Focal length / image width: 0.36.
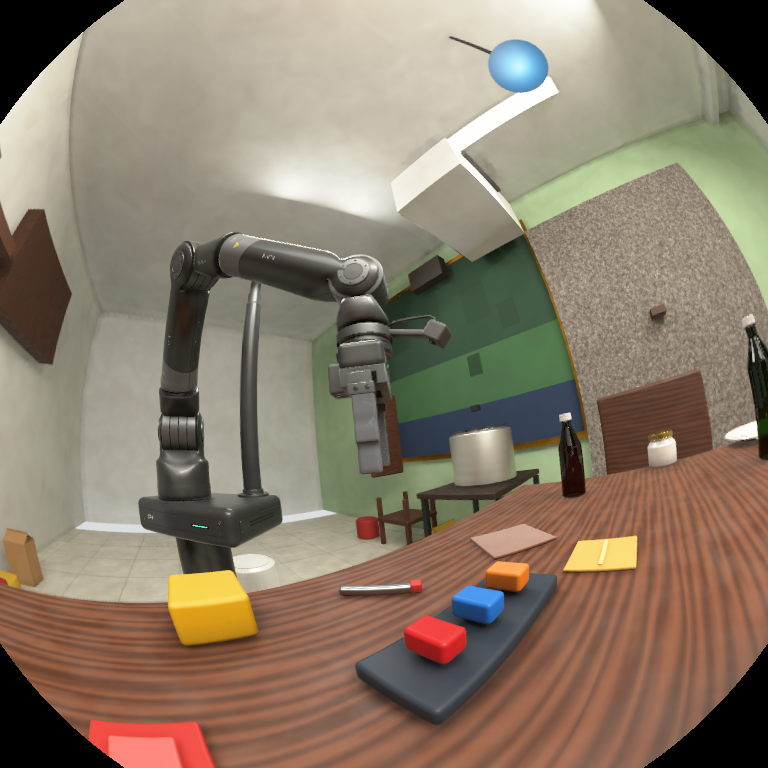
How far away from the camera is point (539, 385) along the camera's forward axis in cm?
199.7

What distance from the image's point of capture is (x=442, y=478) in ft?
8.750

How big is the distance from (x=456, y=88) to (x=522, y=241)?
1.477 metres

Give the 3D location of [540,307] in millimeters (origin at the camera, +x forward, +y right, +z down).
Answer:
(2010, 1299, -635)

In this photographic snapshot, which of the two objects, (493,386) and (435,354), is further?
(435,354)

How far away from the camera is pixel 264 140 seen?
137.2cm

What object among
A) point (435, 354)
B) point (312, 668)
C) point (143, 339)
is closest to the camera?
point (312, 668)

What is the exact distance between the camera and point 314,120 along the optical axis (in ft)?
4.277

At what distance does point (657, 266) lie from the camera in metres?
1.176

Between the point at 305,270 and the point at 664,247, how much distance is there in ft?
7.935

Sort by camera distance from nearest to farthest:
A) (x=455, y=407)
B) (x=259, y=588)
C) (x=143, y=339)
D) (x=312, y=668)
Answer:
(x=312, y=668)
(x=259, y=588)
(x=455, y=407)
(x=143, y=339)

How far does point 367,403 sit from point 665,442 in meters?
0.770

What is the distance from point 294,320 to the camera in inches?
167.44

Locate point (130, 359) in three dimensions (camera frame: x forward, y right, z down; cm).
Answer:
(289.0, -371.5, -35.9)

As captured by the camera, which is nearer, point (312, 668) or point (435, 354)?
point (312, 668)

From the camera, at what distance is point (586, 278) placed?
1639 millimetres

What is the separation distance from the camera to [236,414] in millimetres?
3894

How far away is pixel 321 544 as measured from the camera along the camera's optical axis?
2.489 m

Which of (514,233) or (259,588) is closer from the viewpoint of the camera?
(259,588)

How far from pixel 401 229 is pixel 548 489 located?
2743 millimetres

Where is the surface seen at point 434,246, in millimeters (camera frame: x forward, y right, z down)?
(2907, 580, -1578)

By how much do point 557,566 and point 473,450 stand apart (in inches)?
57.09

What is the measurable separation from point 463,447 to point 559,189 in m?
2.496
